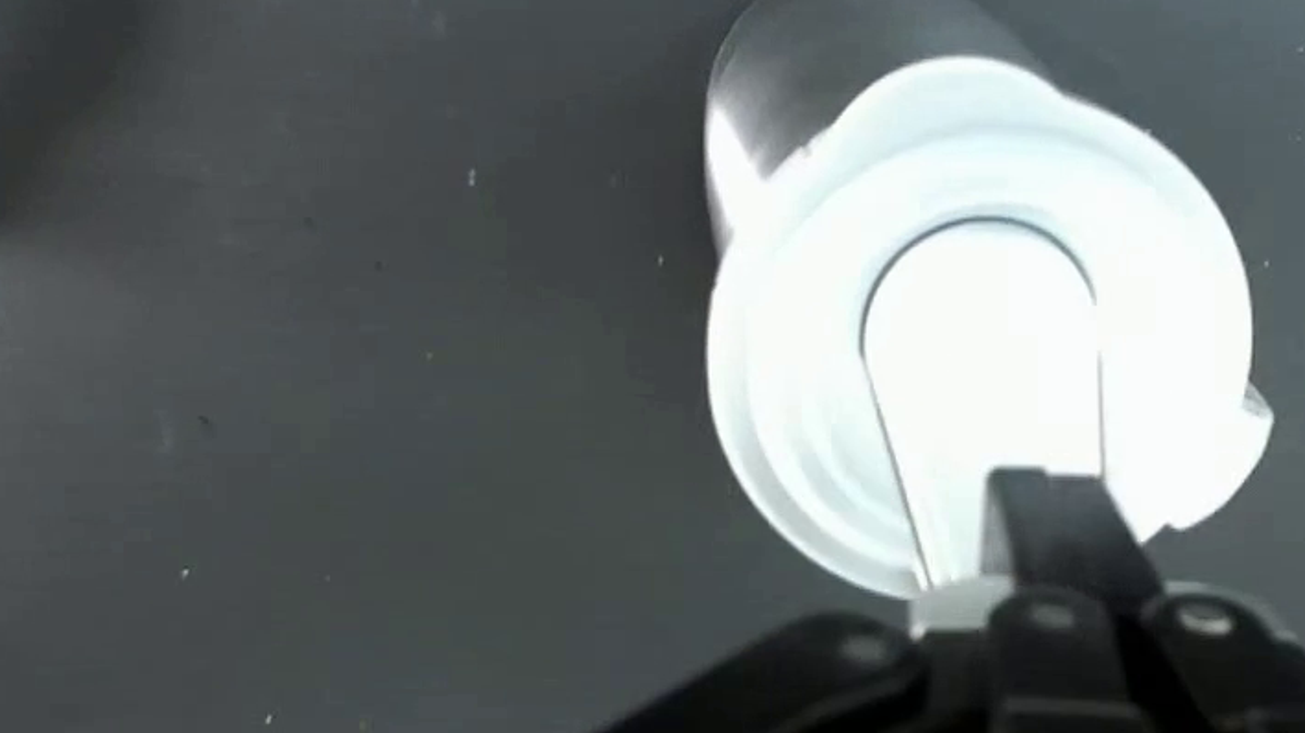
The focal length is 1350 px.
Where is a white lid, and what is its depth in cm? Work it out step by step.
Pixel: (961, 144)
Endpoints: (711, 378), (1235, 250)
Apparent span = sqrt((1235 - 711)**2 + (378 - 250)**2) = 539 px
Actual span ~ 8.4 cm
Depth = focal length * actual span / apparent span = 1350 * 8.4 / 539 = 21.0 cm
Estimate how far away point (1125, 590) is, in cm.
13.8
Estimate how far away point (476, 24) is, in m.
0.42
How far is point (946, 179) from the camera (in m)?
0.20
